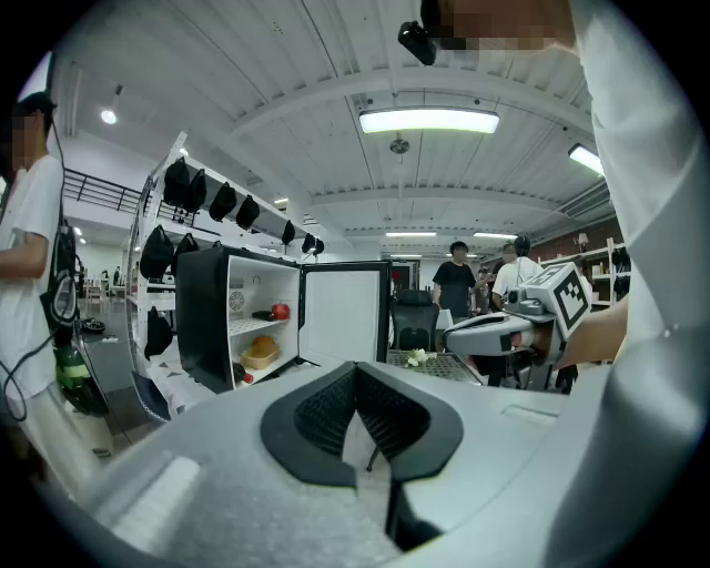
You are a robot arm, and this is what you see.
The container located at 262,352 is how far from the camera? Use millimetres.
679mm
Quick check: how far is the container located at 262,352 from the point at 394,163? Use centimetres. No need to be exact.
269cm
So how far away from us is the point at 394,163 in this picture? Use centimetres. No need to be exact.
211cm
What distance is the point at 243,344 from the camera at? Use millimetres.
661mm
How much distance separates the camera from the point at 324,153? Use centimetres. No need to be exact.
195cm
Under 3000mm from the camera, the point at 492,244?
no
